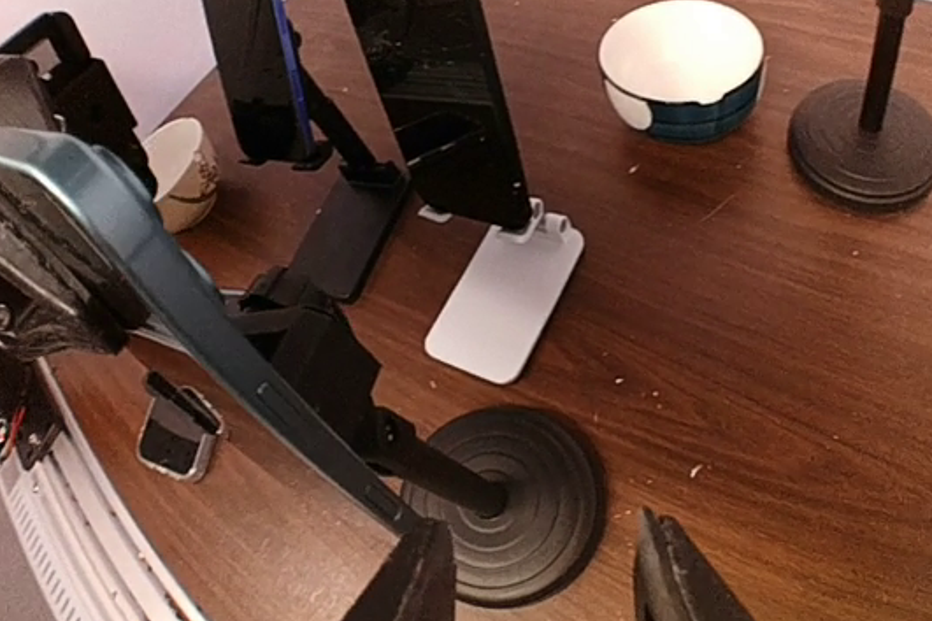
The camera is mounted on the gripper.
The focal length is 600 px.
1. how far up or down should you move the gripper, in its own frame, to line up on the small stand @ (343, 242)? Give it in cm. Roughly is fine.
The gripper's vertical error to the small stand @ (343, 242), expressed in its own frame, is 10cm down.
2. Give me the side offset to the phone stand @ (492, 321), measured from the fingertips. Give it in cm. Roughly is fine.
The horizontal offset in the image from the tool tip to the phone stand @ (492, 321) is 3cm left.
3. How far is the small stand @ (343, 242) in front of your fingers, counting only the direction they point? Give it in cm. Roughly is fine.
The gripper's remaining advance to be level with the small stand @ (343, 242) is 32cm.
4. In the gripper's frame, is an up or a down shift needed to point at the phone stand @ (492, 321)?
To aim directly at the phone stand @ (492, 321), the end effector must shift, in its own frame, down.
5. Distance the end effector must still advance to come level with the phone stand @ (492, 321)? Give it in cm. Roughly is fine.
Measured along the approach axis, the fingertips are short of the phone stand @ (492, 321) by 24cm.
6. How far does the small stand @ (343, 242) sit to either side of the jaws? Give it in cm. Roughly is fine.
For the fingers to line up with the small stand @ (343, 242), the hand should shift 14cm left.
